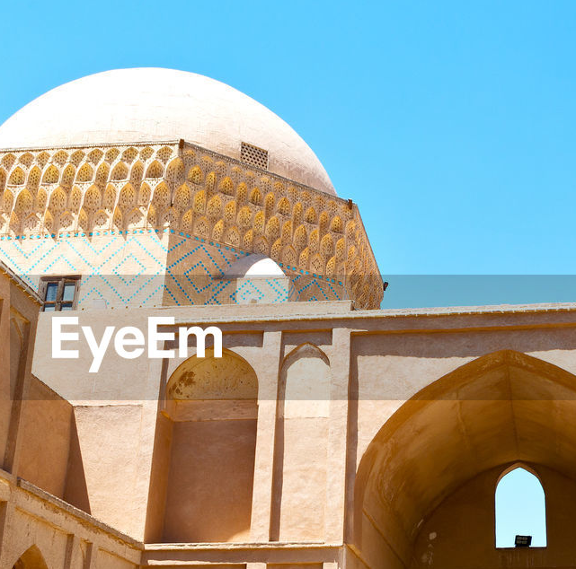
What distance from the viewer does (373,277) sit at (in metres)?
20.4

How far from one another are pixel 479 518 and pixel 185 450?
5.03 m

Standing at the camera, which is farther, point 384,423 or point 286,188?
point 286,188

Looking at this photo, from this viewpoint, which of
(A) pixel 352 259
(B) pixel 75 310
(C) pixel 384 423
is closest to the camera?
(C) pixel 384 423

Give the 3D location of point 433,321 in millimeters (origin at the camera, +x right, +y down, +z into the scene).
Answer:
(1674, 436, 13948)

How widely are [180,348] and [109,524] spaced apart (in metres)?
2.37

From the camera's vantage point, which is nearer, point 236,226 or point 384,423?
point 384,423

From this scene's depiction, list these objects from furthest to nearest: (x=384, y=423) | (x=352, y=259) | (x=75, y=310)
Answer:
1. (x=352, y=259)
2. (x=75, y=310)
3. (x=384, y=423)

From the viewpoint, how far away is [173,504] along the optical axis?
46.7ft

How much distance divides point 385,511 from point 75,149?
7.09 meters

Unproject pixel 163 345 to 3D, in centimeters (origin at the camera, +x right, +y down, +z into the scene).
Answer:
(-155, 75, 1471)

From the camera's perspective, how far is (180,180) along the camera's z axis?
17.3 metres

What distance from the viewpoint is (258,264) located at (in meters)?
17.4

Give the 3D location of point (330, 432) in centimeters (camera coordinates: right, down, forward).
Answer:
(48, 168, 1357)

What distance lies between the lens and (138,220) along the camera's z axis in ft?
55.9

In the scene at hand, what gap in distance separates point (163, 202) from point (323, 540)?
6122 millimetres

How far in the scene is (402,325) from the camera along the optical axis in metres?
14.0

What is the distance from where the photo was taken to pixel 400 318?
14.0 meters

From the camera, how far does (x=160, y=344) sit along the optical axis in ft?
48.3

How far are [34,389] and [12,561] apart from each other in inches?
115

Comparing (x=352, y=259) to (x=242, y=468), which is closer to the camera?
(x=242, y=468)

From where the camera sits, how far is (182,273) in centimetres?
1679

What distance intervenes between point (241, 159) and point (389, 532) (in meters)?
6.33
